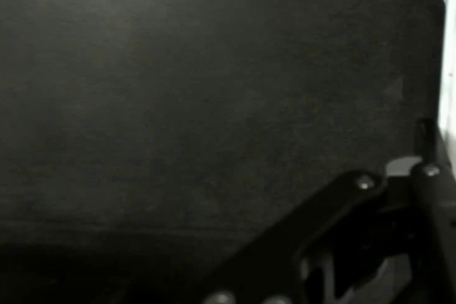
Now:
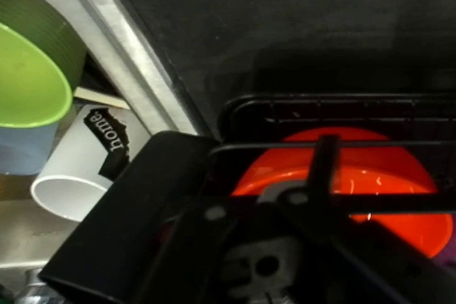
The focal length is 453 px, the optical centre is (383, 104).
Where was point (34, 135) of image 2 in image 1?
out of view
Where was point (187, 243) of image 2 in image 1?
on the gripper
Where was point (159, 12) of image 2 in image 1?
out of view
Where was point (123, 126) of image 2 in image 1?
out of view
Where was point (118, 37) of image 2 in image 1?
out of view
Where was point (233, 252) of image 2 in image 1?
on the gripper
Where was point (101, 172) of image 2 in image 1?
out of view
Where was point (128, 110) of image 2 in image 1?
out of view
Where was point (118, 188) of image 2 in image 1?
out of view
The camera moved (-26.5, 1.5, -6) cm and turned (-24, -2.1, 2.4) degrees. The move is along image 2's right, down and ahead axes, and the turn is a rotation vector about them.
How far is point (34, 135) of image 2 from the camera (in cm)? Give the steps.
In image 1: out of view, so can't triangulate
Depth: about 49.1 cm
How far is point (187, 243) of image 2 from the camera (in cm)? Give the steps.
In image 1: it moves with the camera, so can't triangulate
Depth: about 9.5 cm
